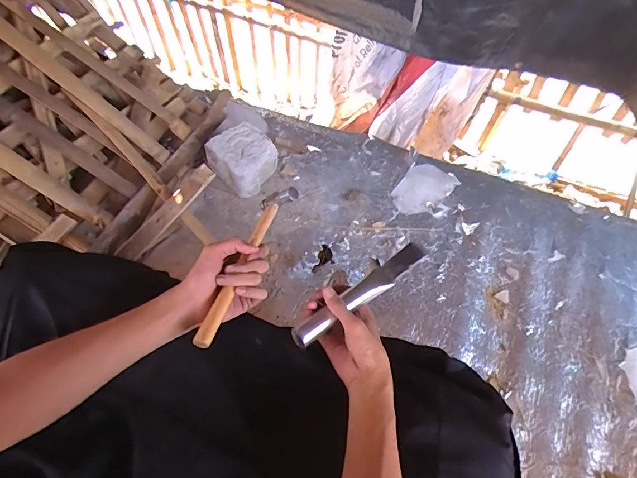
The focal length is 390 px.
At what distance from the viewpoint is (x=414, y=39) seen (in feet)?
3.79

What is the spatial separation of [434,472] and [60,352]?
0.43m

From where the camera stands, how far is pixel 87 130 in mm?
735

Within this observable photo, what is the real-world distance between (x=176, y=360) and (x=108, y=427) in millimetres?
100

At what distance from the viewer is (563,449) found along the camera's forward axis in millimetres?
591

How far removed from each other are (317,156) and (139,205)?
39.3cm

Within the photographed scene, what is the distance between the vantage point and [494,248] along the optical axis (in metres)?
0.79

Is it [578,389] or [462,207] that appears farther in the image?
[462,207]

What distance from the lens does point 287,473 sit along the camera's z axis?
44.1 centimetres

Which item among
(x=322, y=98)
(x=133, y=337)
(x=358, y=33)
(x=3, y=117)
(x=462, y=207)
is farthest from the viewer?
(x=322, y=98)

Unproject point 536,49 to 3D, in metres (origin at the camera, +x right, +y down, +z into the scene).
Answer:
(0.618, -0.536, 1.108)

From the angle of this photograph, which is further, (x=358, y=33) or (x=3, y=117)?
(x=358, y=33)

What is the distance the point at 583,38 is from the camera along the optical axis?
104.4 cm

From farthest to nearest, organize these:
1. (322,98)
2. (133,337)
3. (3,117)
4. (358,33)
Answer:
(322,98), (358,33), (3,117), (133,337)

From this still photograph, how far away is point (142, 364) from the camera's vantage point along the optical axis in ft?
1.60

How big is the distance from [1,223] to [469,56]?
121.1 centimetres

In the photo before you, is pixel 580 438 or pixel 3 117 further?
pixel 3 117

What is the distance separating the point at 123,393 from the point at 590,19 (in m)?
1.29

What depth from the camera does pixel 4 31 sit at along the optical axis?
27.86 inches

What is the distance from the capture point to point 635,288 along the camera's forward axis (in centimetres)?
73.0

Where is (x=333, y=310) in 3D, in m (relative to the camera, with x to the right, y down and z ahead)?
(0.021, 0.098, 0.540)

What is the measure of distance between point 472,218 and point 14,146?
880mm

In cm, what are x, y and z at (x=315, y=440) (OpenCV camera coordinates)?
(-0.3, 23.8, 46.4)
